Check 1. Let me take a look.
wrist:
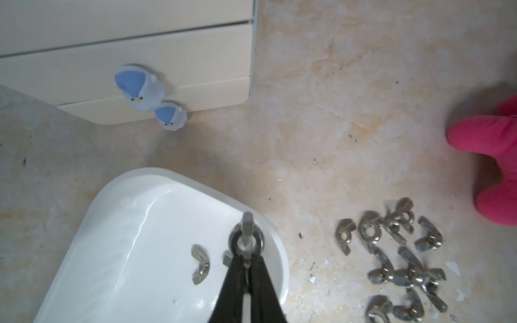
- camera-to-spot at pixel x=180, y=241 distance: 19.6 cm.
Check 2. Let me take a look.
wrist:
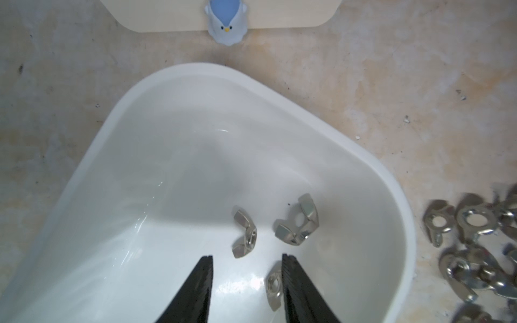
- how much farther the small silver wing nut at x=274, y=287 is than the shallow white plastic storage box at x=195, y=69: 5.6 cm.
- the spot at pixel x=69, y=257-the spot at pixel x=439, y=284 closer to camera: The spot at pixel x=69, y=257.
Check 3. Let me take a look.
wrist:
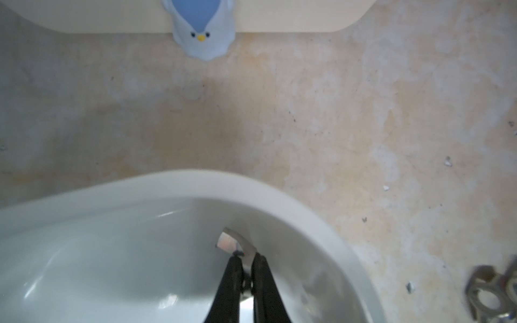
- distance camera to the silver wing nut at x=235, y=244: 9.7 cm.
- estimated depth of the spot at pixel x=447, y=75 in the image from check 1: 22.4 cm.
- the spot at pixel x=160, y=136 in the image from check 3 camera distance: 10.3 cm.
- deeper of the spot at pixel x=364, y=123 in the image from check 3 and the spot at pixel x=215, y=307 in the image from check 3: The spot at pixel x=364, y=123 in the image from check 3.
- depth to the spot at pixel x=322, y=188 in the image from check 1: 20.8 cm.
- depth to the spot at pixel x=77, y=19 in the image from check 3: 8.6 cm.
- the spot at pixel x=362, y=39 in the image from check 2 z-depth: 15.8 cm.
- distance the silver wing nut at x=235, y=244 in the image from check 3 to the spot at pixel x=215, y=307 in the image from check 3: 3.5 cm.
